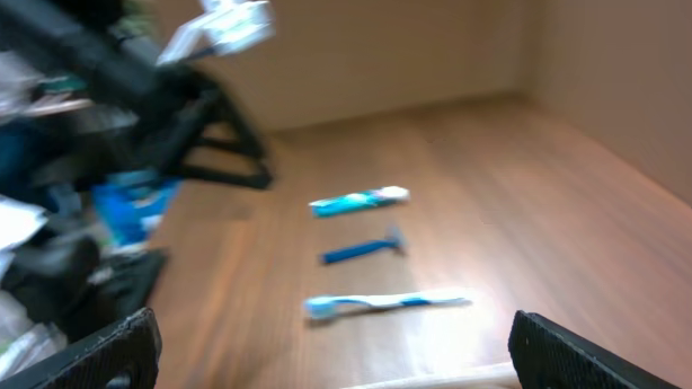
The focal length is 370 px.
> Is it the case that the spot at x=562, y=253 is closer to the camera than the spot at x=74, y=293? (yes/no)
no
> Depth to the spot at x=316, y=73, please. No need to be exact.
About 0.82 metres from the camera.
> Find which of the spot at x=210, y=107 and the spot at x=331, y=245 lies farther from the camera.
The spot at x=331, y=245 lies farther out.
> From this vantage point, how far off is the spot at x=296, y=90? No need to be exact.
About 0.84 metres from the camera.
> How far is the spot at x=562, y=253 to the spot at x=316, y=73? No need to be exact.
Just about 0.60 metres.
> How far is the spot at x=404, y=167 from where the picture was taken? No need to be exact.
It's roughly 0.66 metres from the lens.
